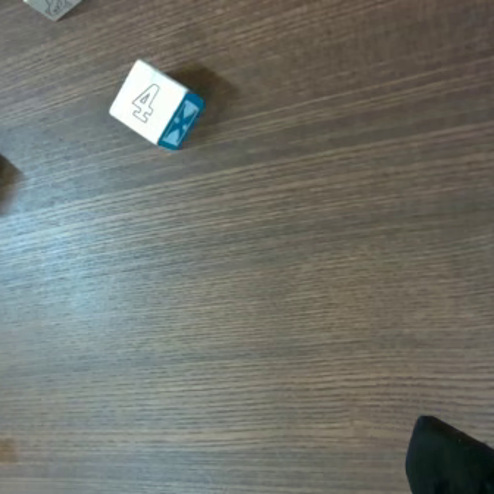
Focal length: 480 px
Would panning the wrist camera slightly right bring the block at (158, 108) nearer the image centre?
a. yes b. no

b

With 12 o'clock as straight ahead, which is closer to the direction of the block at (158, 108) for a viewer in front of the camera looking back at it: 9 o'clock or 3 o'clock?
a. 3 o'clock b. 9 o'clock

a

